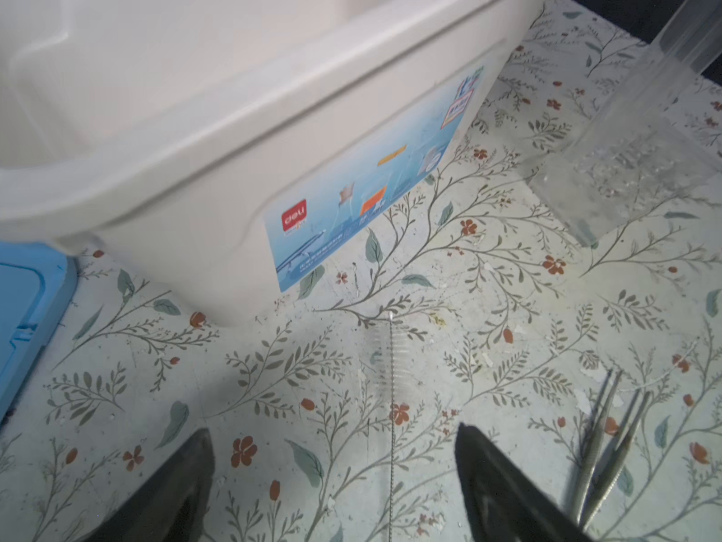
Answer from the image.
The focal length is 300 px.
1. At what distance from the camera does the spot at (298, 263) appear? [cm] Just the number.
20
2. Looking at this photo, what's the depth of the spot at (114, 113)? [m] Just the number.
0.23
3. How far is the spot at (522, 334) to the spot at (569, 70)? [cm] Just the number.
35
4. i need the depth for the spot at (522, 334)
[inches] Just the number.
10
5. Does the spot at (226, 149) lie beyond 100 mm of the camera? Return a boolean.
False
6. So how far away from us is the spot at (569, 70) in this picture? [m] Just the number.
0.41
